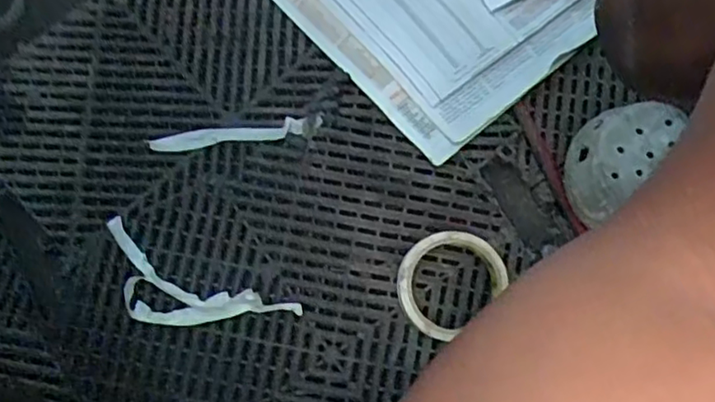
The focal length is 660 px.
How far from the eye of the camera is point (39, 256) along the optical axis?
0.600 meters

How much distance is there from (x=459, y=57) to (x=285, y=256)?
243 millimetres

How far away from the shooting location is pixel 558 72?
2.082ft

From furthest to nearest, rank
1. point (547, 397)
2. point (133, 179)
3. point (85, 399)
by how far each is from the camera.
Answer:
point (133, 179) → point (85, 399) → point (547, 397)

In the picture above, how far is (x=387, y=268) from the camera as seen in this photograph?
58.7 centimetres

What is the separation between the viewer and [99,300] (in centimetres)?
57.7

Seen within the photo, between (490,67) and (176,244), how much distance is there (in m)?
0.332

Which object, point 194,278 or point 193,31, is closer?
point 194,278

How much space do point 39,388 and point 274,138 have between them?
298 mm

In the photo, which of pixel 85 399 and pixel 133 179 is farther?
pixel 133 179

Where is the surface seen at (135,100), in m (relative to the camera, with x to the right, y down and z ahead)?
(-0.214, -0.097, 0.635)

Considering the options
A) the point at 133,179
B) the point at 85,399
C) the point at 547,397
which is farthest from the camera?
the point at 133,179

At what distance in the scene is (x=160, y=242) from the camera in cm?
58.7

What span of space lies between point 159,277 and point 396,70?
0.922ft

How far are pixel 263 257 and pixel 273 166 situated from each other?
0.085 meters

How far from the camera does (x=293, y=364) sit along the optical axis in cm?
57.1

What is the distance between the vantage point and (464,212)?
0.601 meters

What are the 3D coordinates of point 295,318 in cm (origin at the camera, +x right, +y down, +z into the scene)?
(-5.4, 10.2, 57.3)

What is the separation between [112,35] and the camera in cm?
64.2

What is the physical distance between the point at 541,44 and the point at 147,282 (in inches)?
16.74

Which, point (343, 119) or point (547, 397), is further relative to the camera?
point (343, 119)

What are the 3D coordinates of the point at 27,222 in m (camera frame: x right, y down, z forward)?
(-0.305, 0.020, 0.607)

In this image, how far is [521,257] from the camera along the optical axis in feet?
1.985
